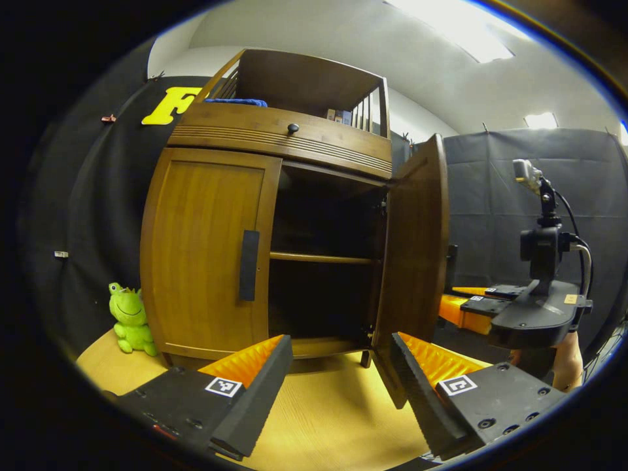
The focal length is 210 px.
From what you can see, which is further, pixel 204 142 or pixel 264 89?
pixel 264 89

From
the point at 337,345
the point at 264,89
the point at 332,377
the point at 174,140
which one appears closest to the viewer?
the point at 174,140

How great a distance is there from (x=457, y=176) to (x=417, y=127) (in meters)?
0.955

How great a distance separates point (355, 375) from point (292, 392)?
19.5 centimetres

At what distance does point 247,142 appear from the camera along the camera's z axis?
41.3 cm

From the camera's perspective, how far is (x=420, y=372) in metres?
0.076

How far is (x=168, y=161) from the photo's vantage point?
1.148 feet

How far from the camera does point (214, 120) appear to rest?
389mm

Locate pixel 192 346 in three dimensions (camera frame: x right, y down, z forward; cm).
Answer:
(-29.2, 28.6, 36.2)

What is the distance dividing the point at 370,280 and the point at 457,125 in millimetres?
2553

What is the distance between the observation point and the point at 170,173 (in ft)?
1.164

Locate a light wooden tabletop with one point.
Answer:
(326, 418)

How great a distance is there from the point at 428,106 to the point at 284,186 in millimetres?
2153

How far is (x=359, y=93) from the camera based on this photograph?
27.42 inches

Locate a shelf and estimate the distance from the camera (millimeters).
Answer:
(320, 258), 458 millimeters

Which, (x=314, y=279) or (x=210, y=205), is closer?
(x=210, y=205)

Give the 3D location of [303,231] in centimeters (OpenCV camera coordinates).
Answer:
(-3.8, -1.5, 78.4)

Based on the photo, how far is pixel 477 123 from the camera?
154.5cm

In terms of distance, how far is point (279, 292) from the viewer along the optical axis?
789 millimetres
